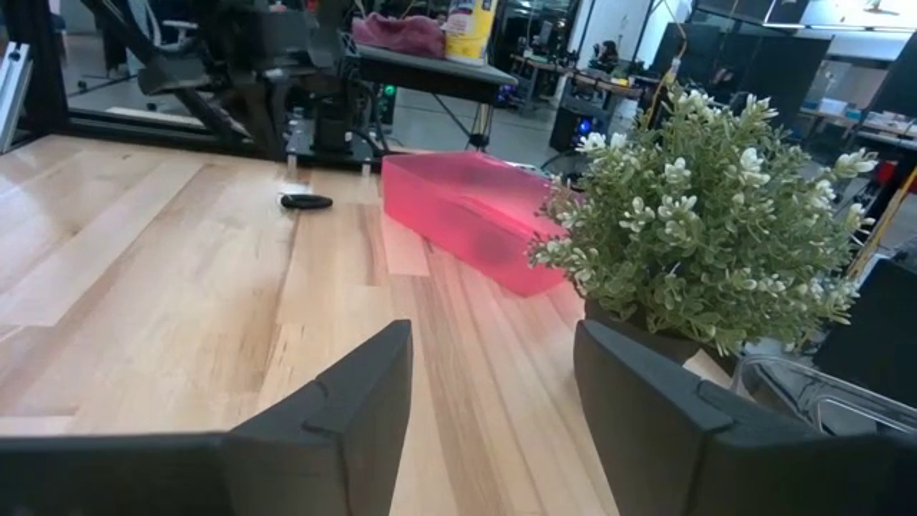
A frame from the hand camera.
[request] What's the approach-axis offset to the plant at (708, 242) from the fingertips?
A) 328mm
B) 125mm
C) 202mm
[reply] B
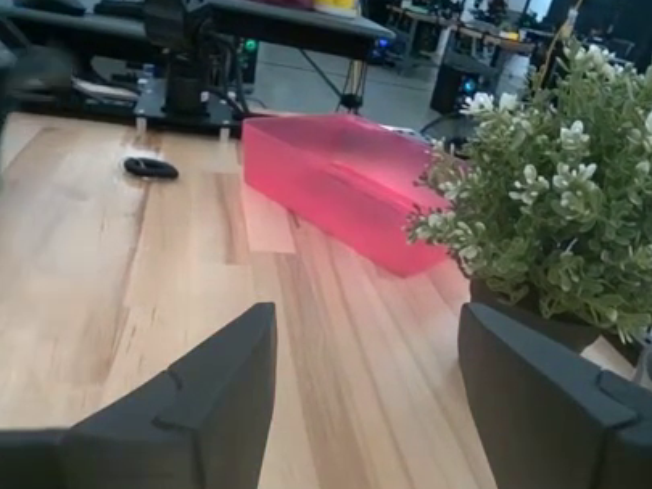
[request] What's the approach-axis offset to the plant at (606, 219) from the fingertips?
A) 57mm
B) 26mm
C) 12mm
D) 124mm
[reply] D
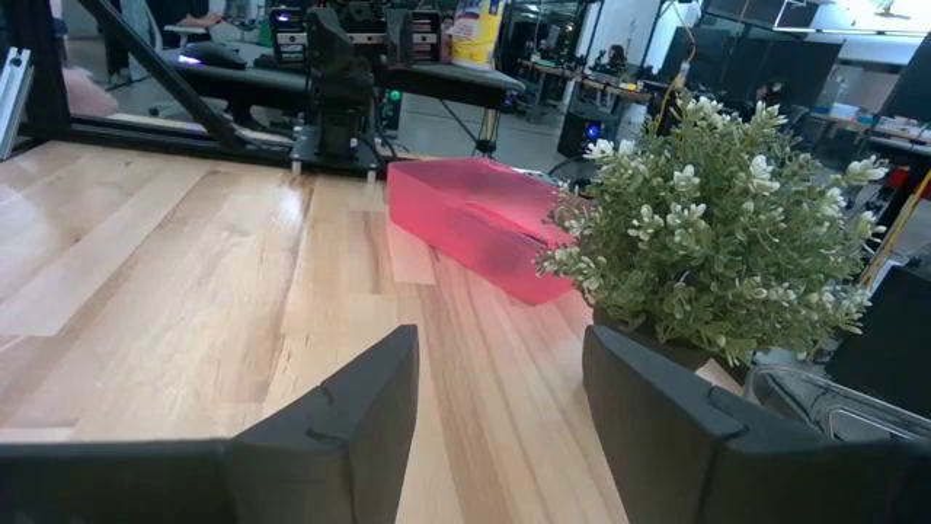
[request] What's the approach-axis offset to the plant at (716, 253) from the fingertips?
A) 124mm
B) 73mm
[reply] A
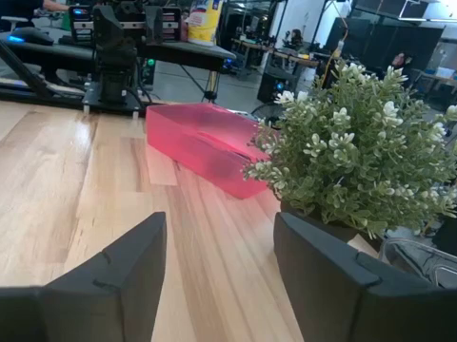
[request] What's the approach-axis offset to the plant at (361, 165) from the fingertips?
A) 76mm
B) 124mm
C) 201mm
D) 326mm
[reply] B
